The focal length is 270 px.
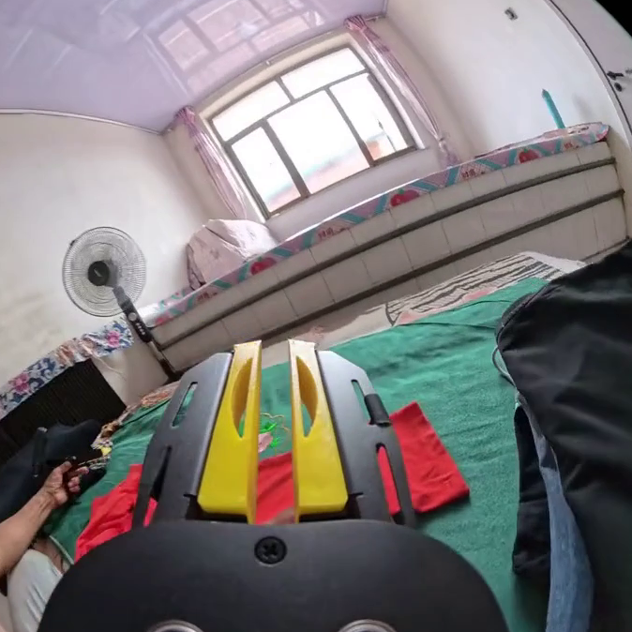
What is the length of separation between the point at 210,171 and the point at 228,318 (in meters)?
2.88

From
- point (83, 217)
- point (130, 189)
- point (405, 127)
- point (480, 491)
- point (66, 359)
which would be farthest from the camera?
point (405, 127)

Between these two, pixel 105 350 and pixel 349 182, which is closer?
pixel 105 350

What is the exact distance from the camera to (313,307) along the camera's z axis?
167.4 centimetres

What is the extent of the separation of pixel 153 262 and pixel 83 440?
214.4 centimetres

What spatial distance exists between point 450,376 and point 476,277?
56.1cm

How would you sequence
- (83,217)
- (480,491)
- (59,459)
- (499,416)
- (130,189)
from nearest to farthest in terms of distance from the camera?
1. (480,491)
2. (499,416)
3. (59,459)
4. (83,217)
5. (130,189)

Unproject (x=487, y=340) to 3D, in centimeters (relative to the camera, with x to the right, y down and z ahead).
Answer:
(41.6, 4.7, 57.5)

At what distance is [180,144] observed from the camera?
334.2cm

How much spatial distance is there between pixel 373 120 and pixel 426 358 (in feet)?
13.15

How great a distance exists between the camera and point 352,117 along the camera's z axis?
10.853 feet

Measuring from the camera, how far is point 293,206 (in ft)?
12.07

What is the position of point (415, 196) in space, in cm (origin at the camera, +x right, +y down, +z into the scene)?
(58.2, -69.2, 142.6)

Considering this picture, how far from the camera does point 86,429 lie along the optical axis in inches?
30.43

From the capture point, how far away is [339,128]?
3372 mm

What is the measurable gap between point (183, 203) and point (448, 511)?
4.04m

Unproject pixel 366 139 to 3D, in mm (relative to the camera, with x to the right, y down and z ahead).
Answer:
(775, -2534, 3398)

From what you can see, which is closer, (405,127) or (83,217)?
(83,217)

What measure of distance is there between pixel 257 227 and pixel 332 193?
113.7 centimetres

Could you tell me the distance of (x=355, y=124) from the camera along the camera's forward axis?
333.7cm

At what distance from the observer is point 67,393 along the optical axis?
1.12 metres

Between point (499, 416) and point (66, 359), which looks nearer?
point (499, 416)

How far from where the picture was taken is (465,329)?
63.7cm
